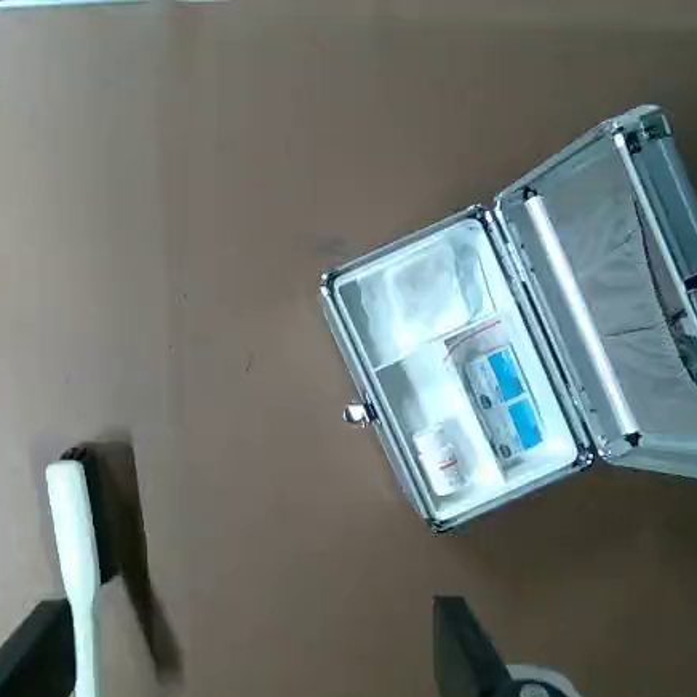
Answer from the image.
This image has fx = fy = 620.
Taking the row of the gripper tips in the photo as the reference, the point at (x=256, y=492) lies above it.
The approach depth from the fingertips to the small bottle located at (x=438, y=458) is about 393 mm.
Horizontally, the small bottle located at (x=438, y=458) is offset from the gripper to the right.
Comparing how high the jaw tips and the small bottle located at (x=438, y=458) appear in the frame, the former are lower.
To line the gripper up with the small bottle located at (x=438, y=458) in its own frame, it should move 137 mm to the right and 55 mm down.
